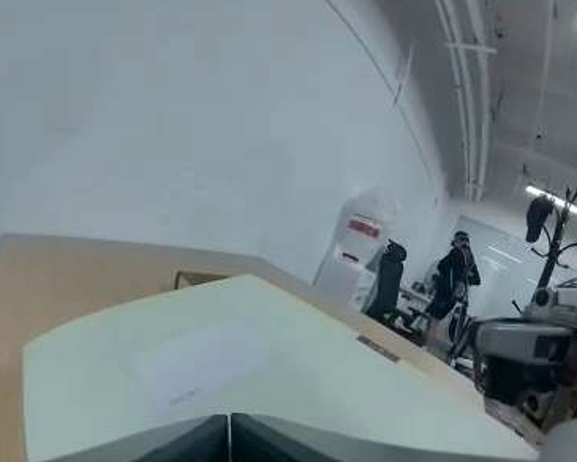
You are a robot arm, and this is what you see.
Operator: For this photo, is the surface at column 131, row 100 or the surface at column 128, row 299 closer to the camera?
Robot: The surface at column 128, row 299
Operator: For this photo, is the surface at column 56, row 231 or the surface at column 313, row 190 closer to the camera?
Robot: The surface at column 56, row 231
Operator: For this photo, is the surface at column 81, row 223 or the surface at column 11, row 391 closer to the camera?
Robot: The surface at column 11, row 391
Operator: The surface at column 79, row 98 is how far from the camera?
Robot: 483 mm
